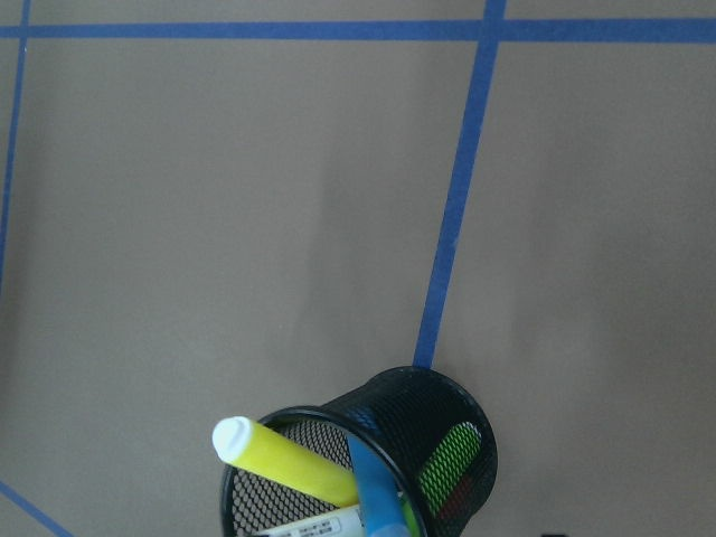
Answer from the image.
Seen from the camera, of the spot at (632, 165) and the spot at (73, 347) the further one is the spot at (73, 347).
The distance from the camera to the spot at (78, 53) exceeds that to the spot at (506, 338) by 14.6 cm.
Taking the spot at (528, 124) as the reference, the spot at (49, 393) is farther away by 18.1 cm.
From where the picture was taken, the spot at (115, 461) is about 38.0 cm away.
